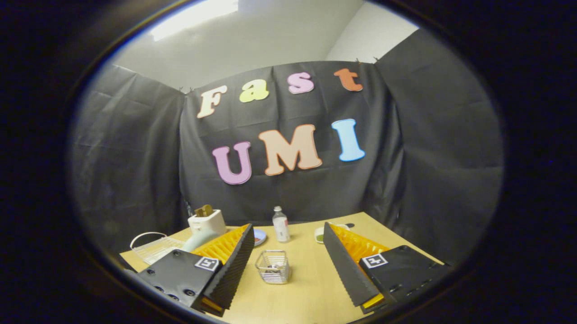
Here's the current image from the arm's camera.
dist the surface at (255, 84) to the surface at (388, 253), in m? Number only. 1.367
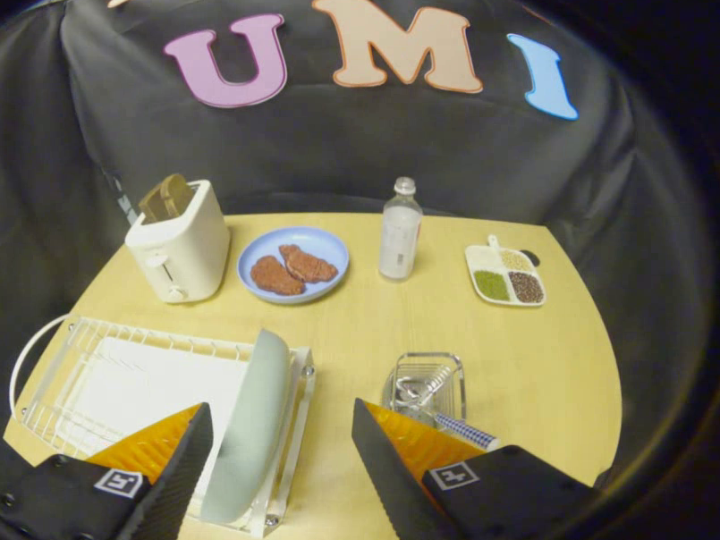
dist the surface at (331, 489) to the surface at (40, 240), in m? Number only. 0.959
